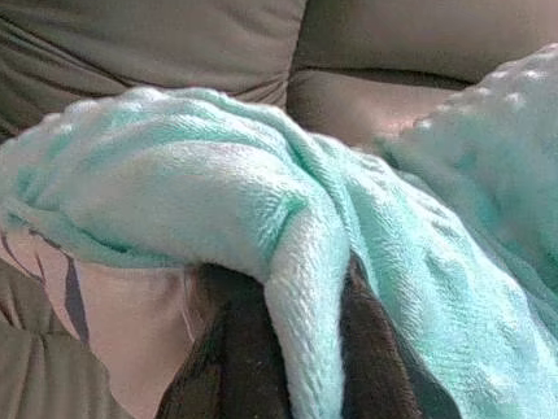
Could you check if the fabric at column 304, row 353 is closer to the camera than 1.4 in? No.
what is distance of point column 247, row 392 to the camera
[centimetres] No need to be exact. About 6 cm.
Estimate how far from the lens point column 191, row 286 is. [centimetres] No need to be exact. About 10 cm.
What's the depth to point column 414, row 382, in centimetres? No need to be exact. About 6 cm.
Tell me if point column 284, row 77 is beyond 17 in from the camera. Yes.
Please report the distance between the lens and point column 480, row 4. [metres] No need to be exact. About 0.97 m.
